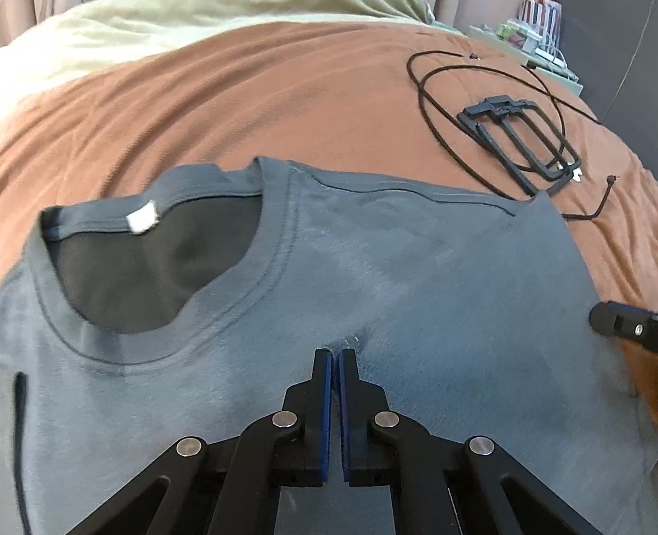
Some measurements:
[request] How far away does the point at (549,181) sit from the point where this was shot, in meters?
[reply] 0.227 m
[request] How far away does the point at (541,367) sit from the point where this was shot, in meters?
[reply] 0.123 m
[request] How far away does the point at (368,216) sit from the point where this was shot, in meters?
[reply] 0.172 m
[request] How far away does the point at (213,154) sit from the point where this was shot, in meters?
[reply] 0.182 m
[request] How far away does the point at (529,409) sit from the point where this was shot, in meters?
[reply] 0.112 m
[request] How far away does the point at (493,315) sit from the point where this was shot, in meters?
[reply] 0.138 m
[request] Give me the depth of the point at (405,205). Answer in meters.
[reply] 0.179 m
